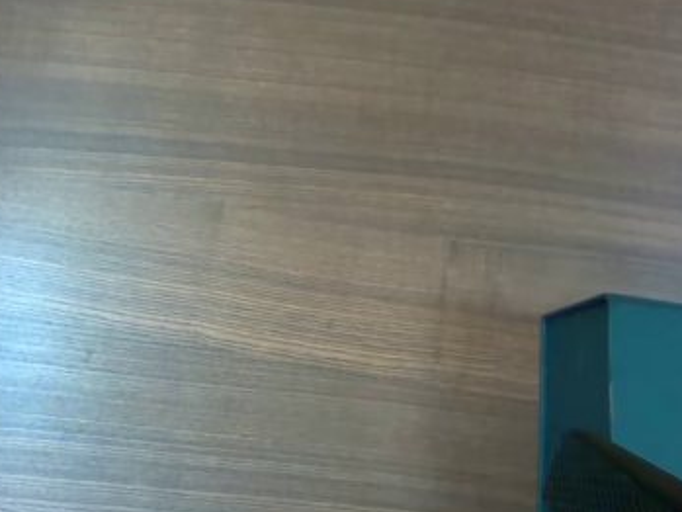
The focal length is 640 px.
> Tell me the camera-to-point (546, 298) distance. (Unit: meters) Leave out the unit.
0.469
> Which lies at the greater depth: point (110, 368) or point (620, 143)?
point (620, 143)
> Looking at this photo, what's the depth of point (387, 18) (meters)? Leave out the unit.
0.508
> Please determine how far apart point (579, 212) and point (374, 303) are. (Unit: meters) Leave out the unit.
0.170
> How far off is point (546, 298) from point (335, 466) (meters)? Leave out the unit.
0.188
